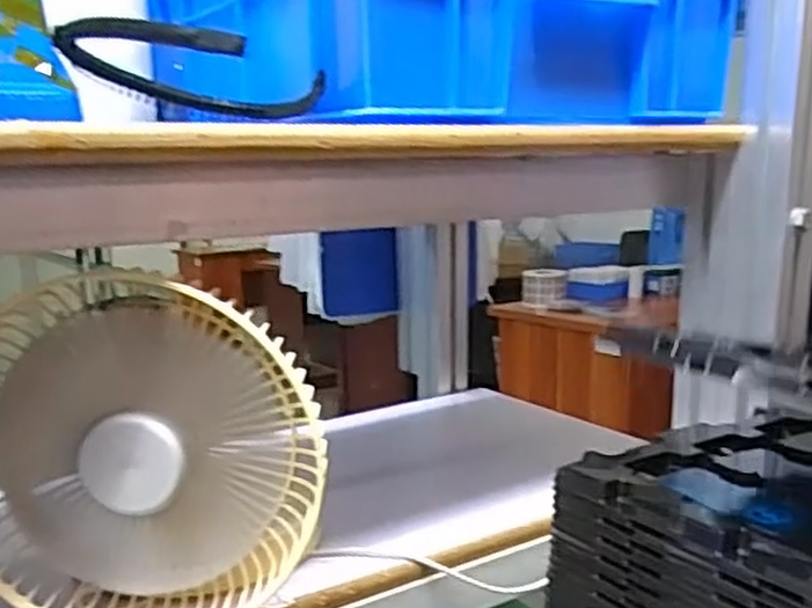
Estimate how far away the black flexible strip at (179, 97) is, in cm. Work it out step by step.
Edges: (51, 42), (323, 92)
Real span ~ 14.0 cm
Span in the image = sqrt((323 - 51)**2 + (92 - 42)**2) = 277 px
Focal length ~ 840 px
Distance = focal length * real span / span in the image = 840 * 14.0 / 277 = 42.5 cm
